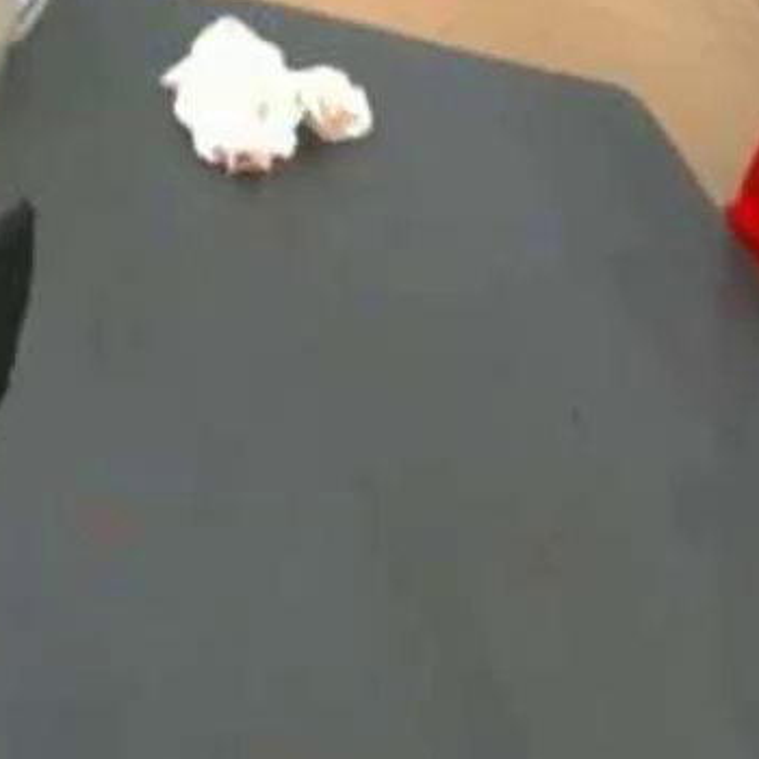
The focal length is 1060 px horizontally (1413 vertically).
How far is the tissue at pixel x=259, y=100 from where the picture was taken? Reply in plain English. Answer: The tissue at pixel x=259, y=100 has a depth from the camera of 41cm.
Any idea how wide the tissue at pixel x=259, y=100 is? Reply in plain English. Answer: To fit around the tissue at pixel x=259, y=100, the fingers should spread 7cm.
